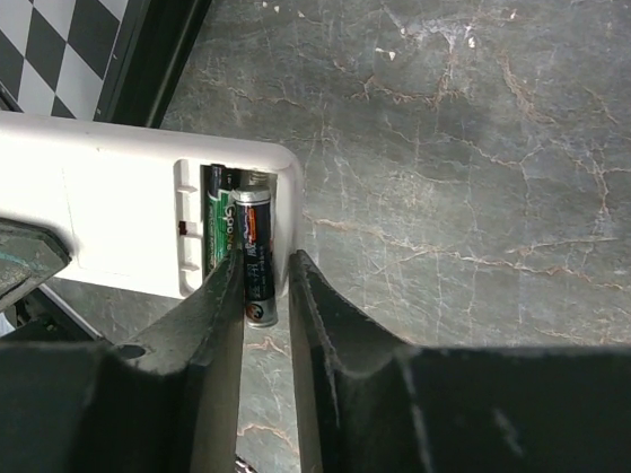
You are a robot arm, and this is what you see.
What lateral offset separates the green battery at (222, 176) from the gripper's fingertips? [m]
Left 0.012 metres
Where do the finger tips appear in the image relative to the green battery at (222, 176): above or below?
Below
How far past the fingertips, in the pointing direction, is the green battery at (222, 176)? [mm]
About 10 millimetres
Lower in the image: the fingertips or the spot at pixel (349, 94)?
The fingertips
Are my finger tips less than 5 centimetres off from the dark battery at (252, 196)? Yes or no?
Yes
